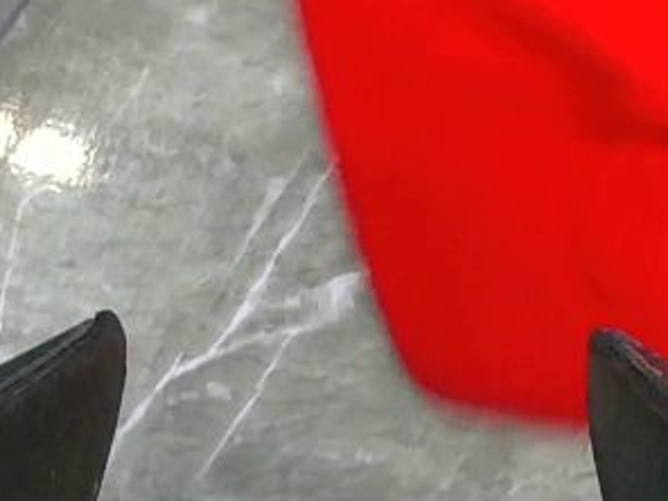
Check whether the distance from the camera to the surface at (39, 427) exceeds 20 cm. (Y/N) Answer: N
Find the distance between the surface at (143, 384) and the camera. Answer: About 30.2 cm
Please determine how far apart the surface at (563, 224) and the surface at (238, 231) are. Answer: About 12.8 cm
